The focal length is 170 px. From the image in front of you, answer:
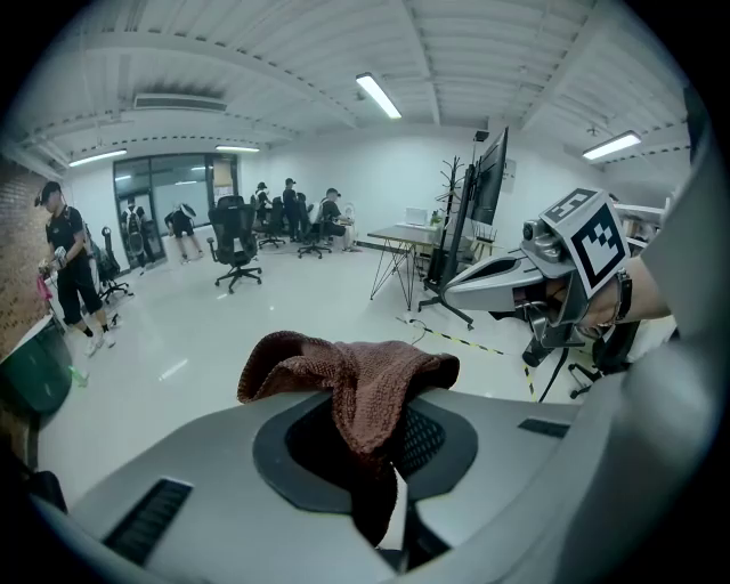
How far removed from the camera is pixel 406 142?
279.4cm

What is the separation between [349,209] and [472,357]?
12.343 ft

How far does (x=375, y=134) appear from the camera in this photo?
2.968 m

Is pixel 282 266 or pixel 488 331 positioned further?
pixel 282 266

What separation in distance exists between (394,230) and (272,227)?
3181mm

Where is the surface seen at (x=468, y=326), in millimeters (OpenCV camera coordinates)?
(1089, 415, 1537)

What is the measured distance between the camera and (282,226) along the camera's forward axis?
3893 mm

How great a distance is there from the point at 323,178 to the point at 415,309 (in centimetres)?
389.1

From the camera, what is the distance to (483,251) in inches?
96.91

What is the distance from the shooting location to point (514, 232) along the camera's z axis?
2.446 m

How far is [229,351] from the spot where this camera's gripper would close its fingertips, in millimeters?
1498

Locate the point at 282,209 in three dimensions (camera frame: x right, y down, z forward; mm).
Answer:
(-1833, -1811, 3679)

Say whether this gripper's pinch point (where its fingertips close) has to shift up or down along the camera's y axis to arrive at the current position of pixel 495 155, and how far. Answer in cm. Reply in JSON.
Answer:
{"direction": "up", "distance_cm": 97.7}

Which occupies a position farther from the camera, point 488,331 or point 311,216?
point 311,216

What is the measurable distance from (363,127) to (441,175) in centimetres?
206.2

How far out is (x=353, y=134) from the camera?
3153 millimetres

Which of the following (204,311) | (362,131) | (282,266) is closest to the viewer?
(204,311)

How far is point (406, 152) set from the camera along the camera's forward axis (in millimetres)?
2878

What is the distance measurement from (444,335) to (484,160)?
1628 mm

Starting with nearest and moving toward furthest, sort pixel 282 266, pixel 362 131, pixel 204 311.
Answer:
pixel 204 311
pixel 282 266
pixel 362 131

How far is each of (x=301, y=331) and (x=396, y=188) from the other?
328.2cm

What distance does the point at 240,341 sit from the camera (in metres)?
1.217

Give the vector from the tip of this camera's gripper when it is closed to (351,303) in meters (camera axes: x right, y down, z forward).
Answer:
(-0.095, 0.146, 1.750)

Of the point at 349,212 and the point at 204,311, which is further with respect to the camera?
the point at 349,212

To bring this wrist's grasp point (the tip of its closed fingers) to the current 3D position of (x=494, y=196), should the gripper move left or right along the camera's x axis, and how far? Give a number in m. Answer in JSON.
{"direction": "right", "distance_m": 0.922}

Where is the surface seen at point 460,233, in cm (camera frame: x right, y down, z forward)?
(98.0, -51.3, 150.2)

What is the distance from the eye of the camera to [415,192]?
3.112 metres
